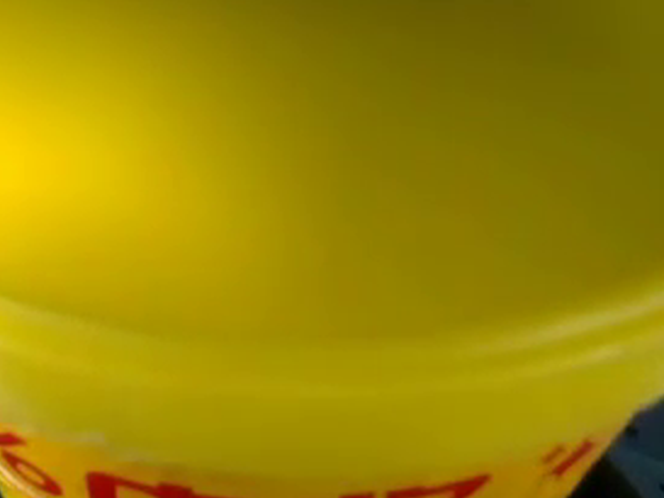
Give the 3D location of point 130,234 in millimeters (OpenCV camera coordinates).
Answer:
(-11, -1, 43)

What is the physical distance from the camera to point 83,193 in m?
0.044

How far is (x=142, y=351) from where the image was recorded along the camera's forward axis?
40 mm

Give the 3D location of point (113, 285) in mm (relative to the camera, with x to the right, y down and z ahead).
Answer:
(-12, 2, 41)

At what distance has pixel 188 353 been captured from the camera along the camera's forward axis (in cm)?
4.0

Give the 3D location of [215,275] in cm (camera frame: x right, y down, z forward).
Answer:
(-0.6, 0.1, 4.2)

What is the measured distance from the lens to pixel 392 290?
0.043 metres

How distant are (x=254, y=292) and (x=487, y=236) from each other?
0.043 ft

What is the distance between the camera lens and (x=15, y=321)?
0.039 meters

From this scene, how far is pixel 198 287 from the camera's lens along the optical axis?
42mm

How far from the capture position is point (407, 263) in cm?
4.4

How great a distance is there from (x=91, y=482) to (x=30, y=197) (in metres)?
0.019

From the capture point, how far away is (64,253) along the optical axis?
41 millimetres

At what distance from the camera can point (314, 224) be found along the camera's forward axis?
0.045 metres
